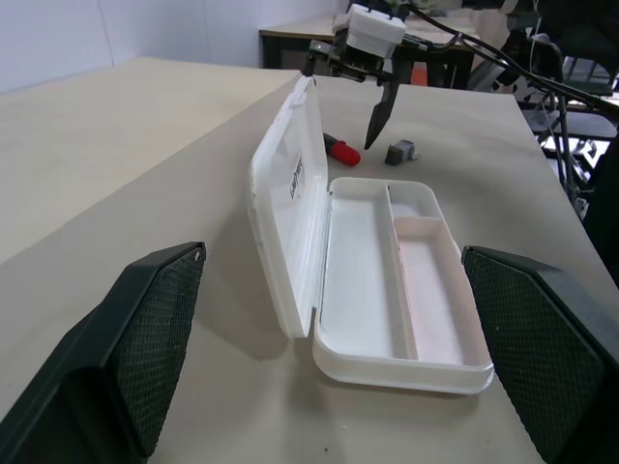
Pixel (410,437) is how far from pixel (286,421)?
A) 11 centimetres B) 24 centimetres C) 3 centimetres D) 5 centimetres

D)

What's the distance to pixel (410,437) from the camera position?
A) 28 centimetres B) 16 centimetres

B)

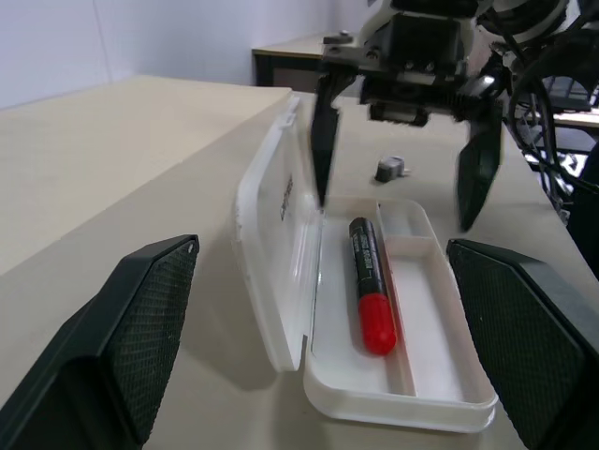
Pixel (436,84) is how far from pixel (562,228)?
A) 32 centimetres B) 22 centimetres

B)

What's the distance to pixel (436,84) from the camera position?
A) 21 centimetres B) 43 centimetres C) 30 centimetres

A)

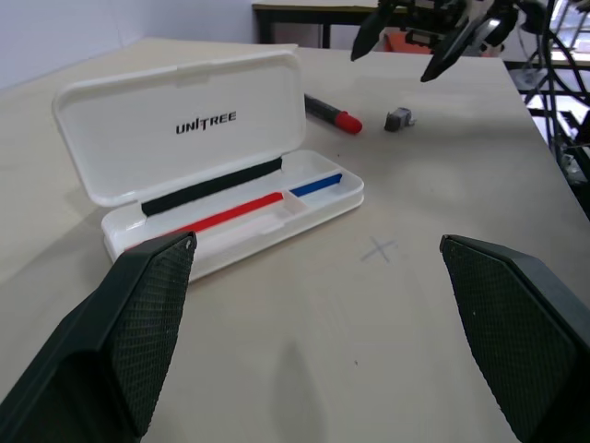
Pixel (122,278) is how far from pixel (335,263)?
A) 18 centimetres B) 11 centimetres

A)

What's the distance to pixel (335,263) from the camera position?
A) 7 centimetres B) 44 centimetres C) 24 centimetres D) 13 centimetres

C)

